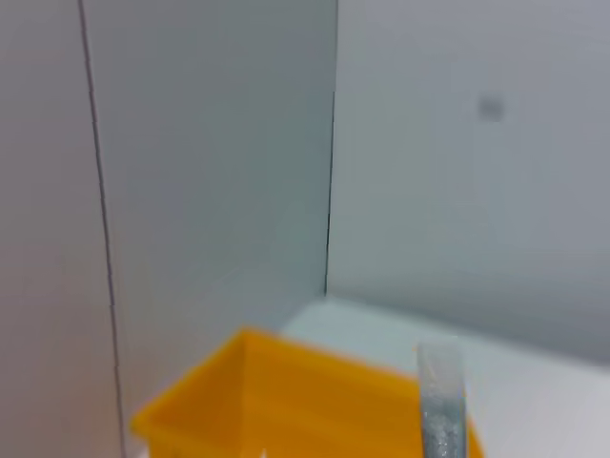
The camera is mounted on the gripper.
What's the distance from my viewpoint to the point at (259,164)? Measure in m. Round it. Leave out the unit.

0.64

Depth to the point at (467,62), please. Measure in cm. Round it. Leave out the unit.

72

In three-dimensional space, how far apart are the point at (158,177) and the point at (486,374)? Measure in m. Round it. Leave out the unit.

0.35

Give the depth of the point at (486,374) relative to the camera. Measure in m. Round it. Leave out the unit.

0.55

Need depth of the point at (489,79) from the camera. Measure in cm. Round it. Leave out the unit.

72

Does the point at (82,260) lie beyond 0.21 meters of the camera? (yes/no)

yes

